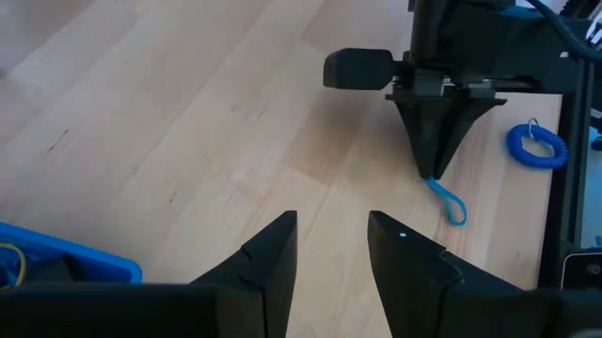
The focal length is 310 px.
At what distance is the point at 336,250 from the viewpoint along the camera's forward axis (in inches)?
9.23

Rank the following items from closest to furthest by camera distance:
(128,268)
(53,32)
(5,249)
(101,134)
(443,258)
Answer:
(443,258) → (128,268) → (5,249) → (101,134) → (53,32)

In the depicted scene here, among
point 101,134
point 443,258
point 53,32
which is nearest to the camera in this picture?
point 443,258

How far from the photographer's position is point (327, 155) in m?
0.26

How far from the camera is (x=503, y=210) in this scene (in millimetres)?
269

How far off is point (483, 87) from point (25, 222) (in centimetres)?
34.6

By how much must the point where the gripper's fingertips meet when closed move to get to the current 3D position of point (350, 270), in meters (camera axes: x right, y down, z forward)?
(0.025, 0.056, 0.121)

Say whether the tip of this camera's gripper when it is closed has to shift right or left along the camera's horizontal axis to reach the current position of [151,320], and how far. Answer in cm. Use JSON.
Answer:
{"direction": "left", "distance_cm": 2.8}

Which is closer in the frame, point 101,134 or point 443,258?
point 443,258

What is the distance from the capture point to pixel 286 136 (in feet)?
0.87

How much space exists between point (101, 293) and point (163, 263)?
7.90 inches

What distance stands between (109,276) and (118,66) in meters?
0.19

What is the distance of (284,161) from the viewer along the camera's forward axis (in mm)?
256

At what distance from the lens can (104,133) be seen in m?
0.24

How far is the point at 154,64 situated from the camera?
27.4 centimetres

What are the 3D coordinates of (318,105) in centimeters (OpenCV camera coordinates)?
(1.4, -6.2, 28.2)

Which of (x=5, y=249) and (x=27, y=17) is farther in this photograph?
(x=27, y=17)

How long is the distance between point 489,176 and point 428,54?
0.444ft

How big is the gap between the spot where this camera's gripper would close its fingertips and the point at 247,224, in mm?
135

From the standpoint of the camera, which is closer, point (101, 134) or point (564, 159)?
point (101, 134)

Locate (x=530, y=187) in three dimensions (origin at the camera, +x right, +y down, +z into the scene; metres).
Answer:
(0.213, 0.014, 0.282)

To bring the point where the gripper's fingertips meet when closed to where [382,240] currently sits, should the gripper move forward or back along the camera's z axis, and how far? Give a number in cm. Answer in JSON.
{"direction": "back", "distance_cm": 2.0}

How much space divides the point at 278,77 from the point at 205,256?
6.78 inches

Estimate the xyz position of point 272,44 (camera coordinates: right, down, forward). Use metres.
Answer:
(-0.031, -0.127, 0.302)

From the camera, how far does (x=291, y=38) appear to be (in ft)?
1.01

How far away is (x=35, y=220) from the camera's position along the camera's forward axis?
0.696ft

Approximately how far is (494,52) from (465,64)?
2.3 centimetres
